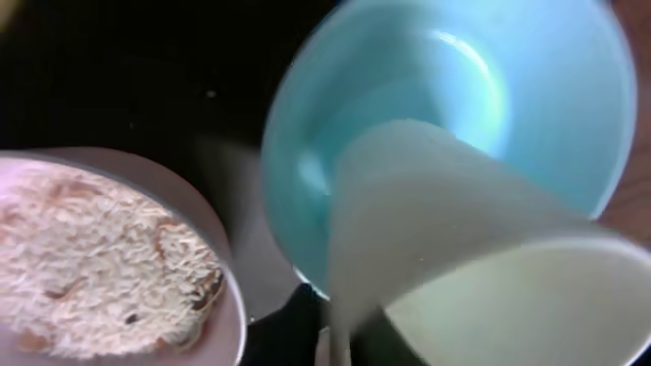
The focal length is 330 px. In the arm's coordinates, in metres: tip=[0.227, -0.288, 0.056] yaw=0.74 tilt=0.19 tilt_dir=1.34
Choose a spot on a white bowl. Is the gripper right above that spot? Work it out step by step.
White bowl: at (93, 253)
Going straight down, the gripper lands at: (318, 268)
Gap right in the picture ≈ -0.085 m
Gap up in the picture ≈ -0.007 m (measured parallel to the ground, though from here the point appears above the landing spot)
Picture right, in the arm's axes = (cos(yaw), sin(yaw)) = (cos(0.74), sin(0.74)) = (0.738, 0.674)
Picture up, in the arm's axes = (-sin(yaw), cos(yaw)) = (-0.674, 0.738)
Move = gap right × picture right + gap up × picture up = -0.085 × (0.738, 0.674) + (-0.007) × (-0.674, 0.738) = (-0.058, -0.062) m
Target = tip + move = (0.227, -0.288) + (-0.058, -0.062) = (0.169, -0.350) m
Distance to move = √((-0.058)² + (-0.062)²) = 0.085 m
Lined up (within 0.02 m)? 0.085 ≥ 0.02, so no
